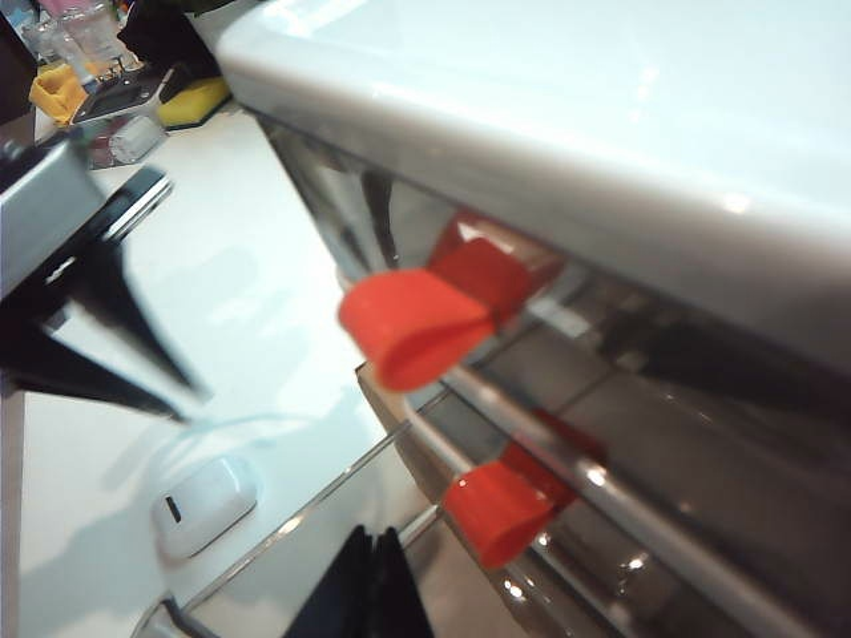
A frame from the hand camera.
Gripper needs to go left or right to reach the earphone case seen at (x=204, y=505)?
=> left
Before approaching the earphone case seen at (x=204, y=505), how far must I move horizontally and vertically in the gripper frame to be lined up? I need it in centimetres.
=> left 13.1 / down 20.3
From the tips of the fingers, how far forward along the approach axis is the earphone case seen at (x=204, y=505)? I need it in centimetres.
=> 18.5
